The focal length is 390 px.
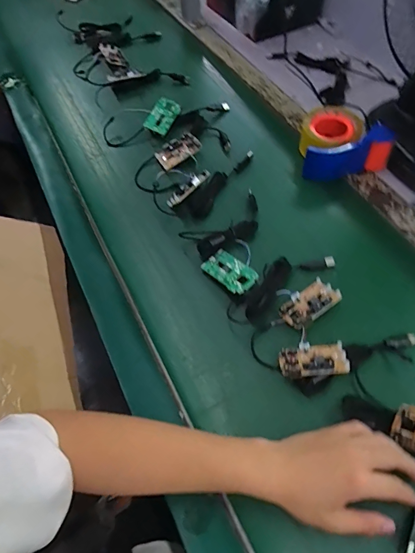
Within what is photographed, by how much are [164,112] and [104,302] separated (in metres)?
0.413

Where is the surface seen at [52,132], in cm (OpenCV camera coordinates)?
(-30.9, -28.8, 77.5)

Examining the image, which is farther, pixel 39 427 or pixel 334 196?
pixel 334 196

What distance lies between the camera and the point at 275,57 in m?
0.886

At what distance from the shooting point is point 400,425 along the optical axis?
16.72 inches

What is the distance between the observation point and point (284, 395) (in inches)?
18.74

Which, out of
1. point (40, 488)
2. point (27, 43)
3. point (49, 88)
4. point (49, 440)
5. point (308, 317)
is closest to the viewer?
point (40, 488)

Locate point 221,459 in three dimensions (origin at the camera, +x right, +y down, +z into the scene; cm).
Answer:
(1.4, 19.1, 40.4)

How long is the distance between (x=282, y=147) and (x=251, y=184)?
4.83 inches

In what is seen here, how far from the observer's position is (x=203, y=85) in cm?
83.8

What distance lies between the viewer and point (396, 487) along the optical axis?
38.6 cm

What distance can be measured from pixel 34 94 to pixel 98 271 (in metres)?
0.560

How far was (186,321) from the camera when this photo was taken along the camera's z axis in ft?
1.812

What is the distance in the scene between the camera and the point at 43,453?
0.342 m

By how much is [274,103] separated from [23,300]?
610 mm

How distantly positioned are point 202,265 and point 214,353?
134 mm

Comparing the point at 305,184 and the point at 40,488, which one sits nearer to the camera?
the point at 40,488

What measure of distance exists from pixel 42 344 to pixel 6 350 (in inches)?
2.06

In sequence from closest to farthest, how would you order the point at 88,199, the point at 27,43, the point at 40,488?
the point at 40,488
the point at 88,199
the point at 27,43

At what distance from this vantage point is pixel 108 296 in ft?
1.826

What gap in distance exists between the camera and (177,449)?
407mm

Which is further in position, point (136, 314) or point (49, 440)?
point (136, 314)

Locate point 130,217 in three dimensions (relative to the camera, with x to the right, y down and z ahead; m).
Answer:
(-0.135, -0.103, 0.682)
